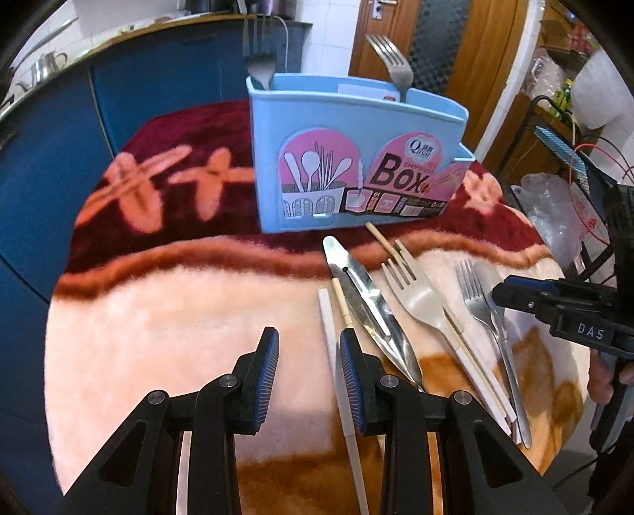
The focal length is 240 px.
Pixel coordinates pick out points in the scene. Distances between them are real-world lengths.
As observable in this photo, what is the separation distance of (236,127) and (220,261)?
0.220 meters

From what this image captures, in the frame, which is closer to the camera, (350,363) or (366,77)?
(350,363)

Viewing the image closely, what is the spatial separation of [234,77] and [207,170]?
0.801 metres

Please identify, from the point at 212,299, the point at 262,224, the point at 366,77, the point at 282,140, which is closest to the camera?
the point at 282,140

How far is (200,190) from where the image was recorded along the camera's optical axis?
20.2 cm

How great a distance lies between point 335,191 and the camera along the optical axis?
16.0 cm

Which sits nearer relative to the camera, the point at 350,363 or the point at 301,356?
the point at 350,363

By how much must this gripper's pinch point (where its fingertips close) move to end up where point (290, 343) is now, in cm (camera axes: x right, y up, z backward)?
(-1.2, -0.7, -0.7)

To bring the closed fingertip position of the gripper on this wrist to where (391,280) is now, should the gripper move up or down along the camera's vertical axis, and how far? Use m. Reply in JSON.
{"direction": "up", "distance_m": 0.028}

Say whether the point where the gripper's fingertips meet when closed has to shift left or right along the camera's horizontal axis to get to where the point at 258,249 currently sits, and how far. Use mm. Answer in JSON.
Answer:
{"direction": "left", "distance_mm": 37}

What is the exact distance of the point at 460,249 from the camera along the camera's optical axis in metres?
0.194

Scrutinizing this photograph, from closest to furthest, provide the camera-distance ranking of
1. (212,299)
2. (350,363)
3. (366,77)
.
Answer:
(350,363) < (212,299) < (366,77)

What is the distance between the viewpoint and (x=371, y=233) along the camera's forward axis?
0.624 feet

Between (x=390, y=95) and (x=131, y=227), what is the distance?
25.1 centimetres

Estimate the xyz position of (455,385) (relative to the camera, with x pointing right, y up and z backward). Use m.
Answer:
(0.095, -0.075, -0.129)

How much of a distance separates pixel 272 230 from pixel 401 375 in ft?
0.452

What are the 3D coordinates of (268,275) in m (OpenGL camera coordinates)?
(-0.029, -0.003, -0.160)

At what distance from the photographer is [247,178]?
0.704ft

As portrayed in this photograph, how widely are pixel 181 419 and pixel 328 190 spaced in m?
0.152

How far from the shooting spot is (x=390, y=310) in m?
0.151

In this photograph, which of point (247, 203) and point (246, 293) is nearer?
point (246, 293)

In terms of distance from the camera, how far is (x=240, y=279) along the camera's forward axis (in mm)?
155

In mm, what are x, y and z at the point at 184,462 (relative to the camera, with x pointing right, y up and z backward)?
(-70, -105, -89)

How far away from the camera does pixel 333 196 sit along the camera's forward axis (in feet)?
0.539

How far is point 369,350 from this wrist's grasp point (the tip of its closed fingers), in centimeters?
3.8

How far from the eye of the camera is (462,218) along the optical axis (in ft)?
0.720

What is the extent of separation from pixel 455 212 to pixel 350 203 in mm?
142
